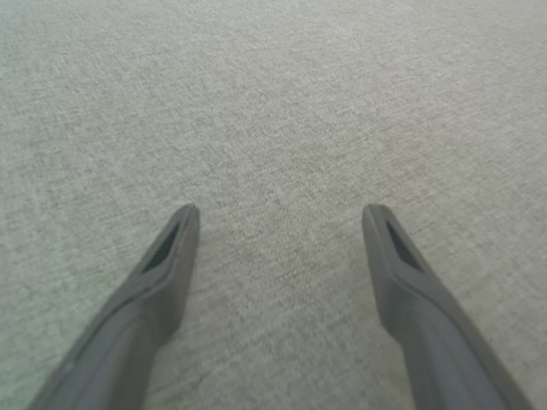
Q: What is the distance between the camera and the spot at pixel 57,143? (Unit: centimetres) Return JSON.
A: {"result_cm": 13.0}
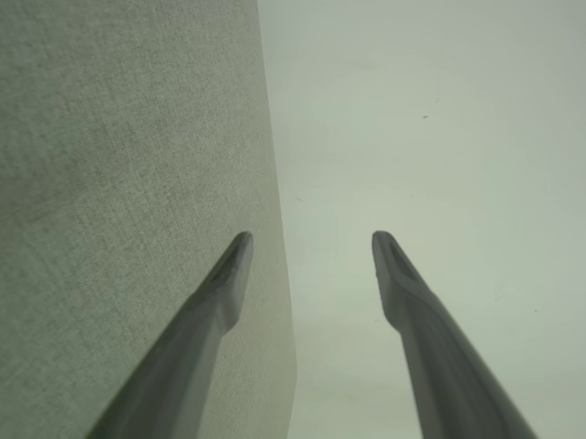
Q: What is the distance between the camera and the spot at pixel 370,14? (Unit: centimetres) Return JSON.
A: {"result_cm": 50.2}
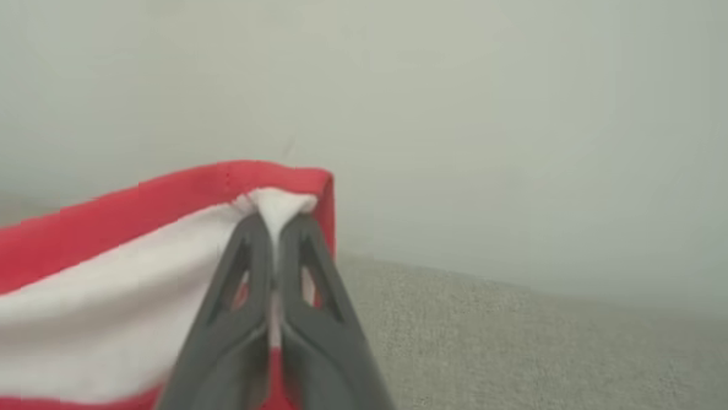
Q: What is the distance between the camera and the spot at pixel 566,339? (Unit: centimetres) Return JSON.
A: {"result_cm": 33.0}
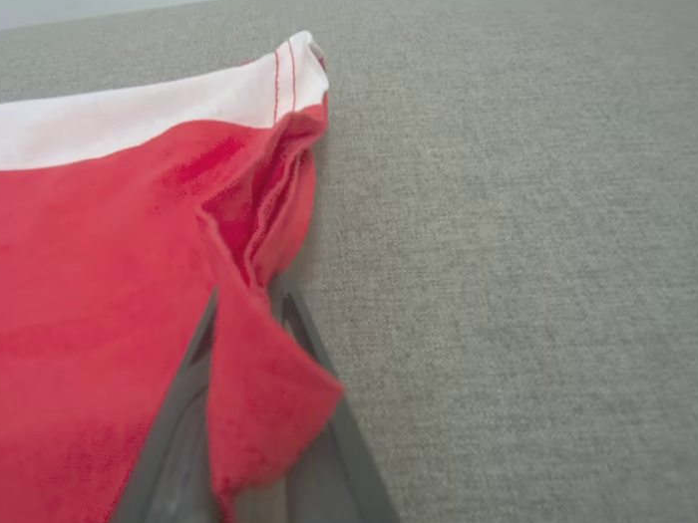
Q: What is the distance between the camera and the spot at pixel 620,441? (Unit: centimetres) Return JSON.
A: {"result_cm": 11.3}
